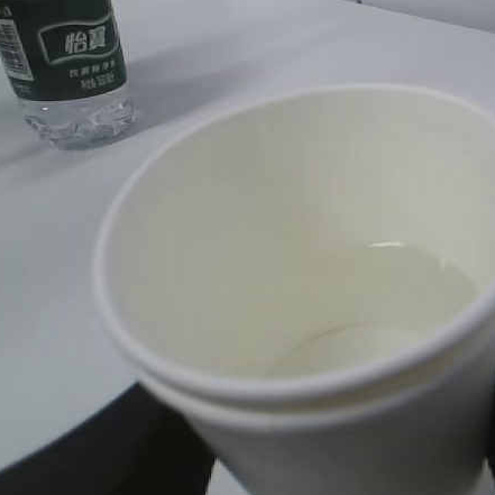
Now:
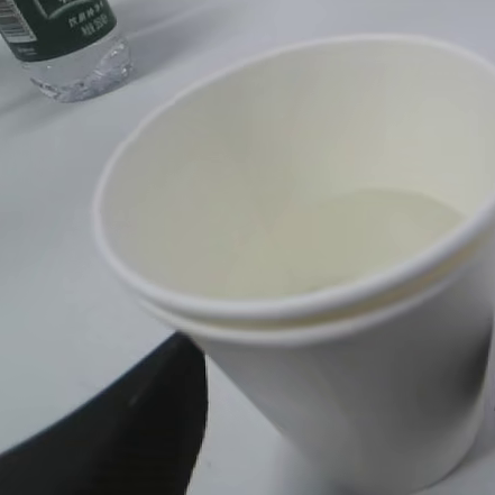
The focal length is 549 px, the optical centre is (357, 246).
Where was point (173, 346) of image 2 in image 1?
on the gripper
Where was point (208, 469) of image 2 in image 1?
out of view
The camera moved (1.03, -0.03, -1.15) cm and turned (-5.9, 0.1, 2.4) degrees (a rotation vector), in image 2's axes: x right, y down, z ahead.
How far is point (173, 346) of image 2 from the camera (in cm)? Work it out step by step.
In image 1: it moves with the camera, so can't triangulate
Depth ≈ 10.4 cm
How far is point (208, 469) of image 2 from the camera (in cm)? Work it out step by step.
In image 1: out of view, so can't triangulate
Depth ≈ 14.5 cm
